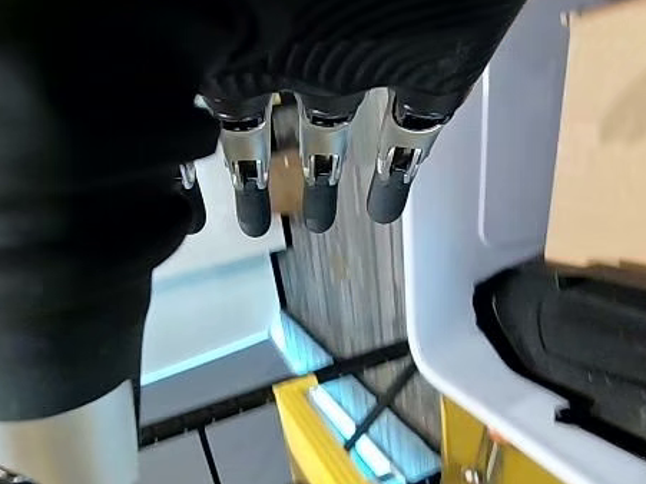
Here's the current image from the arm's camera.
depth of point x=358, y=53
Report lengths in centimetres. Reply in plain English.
7.8 centimetres.
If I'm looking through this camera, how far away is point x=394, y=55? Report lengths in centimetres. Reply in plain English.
8.1 centimetres.
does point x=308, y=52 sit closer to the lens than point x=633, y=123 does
yes
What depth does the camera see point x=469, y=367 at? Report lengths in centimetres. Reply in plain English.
That's 44.8 centimetres.
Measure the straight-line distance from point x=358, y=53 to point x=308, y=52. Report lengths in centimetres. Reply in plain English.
It's about 0.9 centimetres.
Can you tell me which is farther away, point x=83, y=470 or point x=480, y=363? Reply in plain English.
I think point x=480, y=363.
